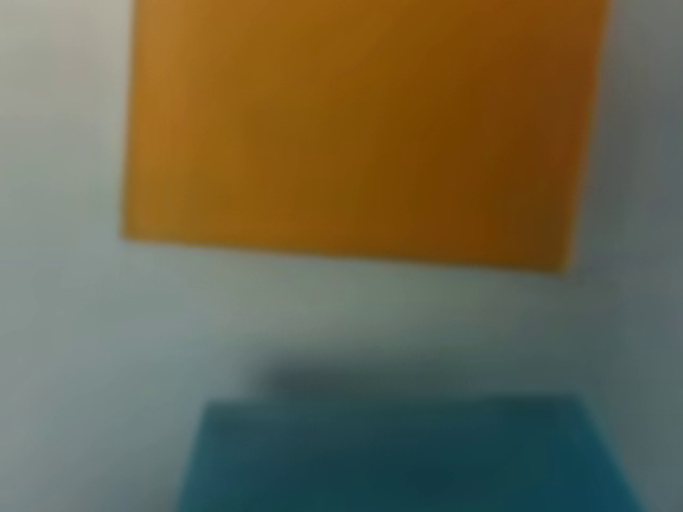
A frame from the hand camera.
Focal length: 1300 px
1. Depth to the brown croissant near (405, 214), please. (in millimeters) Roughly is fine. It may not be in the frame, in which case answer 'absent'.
absent
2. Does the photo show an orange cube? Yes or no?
yes
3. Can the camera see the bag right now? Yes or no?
no
